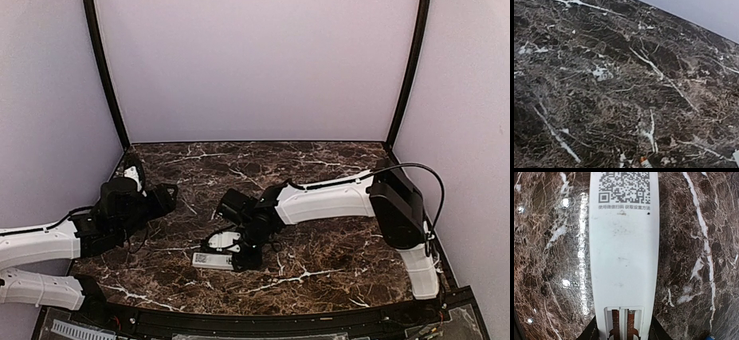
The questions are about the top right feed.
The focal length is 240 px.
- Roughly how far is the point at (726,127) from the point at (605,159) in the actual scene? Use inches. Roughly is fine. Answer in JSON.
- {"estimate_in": 10}
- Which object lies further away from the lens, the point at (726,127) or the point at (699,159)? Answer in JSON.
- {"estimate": "point at (726,127)"}
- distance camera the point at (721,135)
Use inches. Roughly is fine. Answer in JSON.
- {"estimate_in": 16}
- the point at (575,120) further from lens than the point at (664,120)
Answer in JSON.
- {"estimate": false}
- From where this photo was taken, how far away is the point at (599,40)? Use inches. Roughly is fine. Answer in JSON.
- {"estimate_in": 16}
